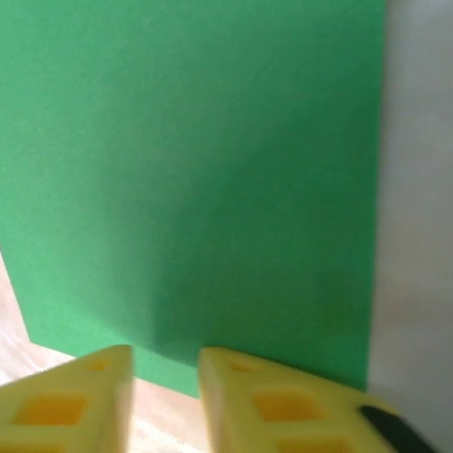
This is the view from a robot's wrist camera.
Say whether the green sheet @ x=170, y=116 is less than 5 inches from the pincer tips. Yep
